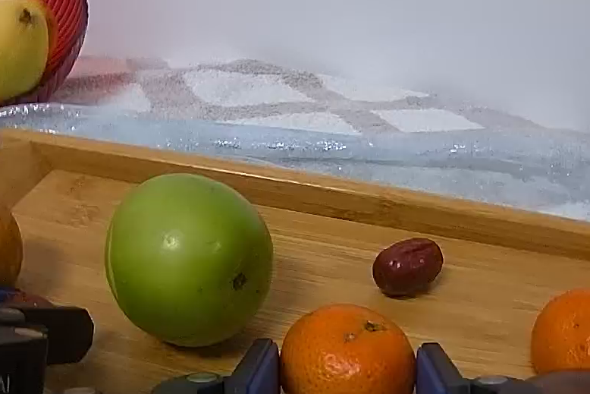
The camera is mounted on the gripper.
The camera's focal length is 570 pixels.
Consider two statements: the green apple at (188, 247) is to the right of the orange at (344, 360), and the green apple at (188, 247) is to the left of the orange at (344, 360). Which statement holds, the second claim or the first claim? the second claim
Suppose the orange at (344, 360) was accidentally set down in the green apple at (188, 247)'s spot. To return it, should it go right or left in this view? right
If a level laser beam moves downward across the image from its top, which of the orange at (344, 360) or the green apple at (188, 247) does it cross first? the green apple
